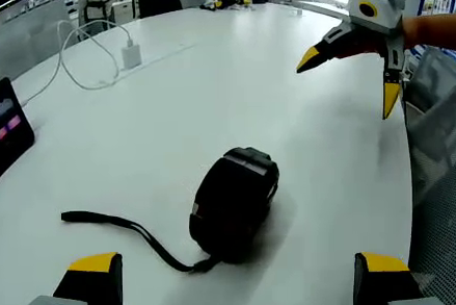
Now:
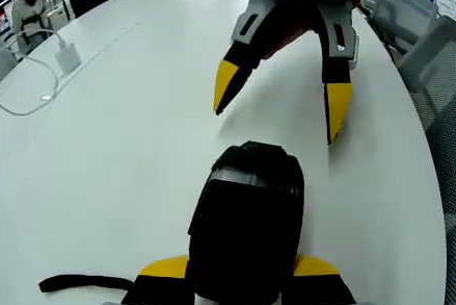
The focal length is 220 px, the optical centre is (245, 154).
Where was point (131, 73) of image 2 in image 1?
[184, 84]
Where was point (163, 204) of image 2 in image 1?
[186, 183]
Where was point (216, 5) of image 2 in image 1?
[268, 44]
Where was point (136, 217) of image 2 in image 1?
[163, 186]
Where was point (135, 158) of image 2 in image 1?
[174, 148]
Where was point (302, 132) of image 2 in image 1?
[305, 161]
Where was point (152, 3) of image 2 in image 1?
[213, 26]
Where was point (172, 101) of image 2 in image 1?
[213, 115]
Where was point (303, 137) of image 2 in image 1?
[304, 165]
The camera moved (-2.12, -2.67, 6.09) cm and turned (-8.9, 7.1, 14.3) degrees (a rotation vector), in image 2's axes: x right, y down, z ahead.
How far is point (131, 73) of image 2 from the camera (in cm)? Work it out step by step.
Match in image 1: (184, 84)
Lens distortion: too large to triangulate
Depth ≈ 29.1 cm
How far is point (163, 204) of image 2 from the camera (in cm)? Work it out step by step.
Match in image 1: (186, 183)
Lens distortion: too large to triangulate
Depth ≈ 17.2 cm
